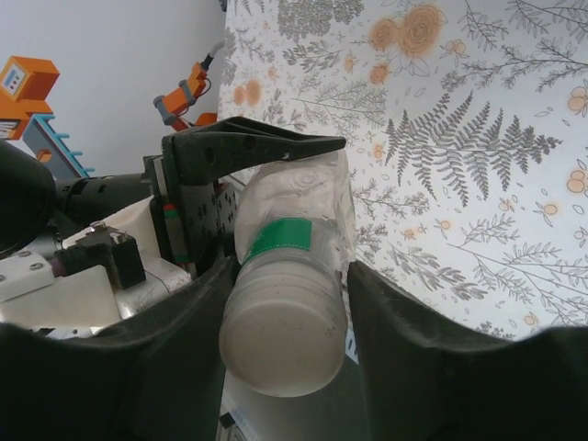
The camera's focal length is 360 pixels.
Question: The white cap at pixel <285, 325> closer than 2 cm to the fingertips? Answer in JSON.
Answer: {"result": false}

